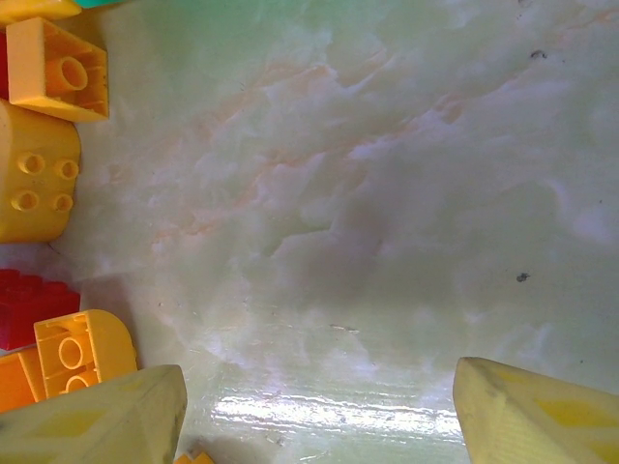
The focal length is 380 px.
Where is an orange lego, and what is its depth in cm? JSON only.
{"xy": [56, 70], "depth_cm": 15.1}
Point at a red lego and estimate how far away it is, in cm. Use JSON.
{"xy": [31, 300], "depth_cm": 15.9}
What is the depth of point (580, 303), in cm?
11.8
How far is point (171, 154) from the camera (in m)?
0.16
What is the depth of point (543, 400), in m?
0.07
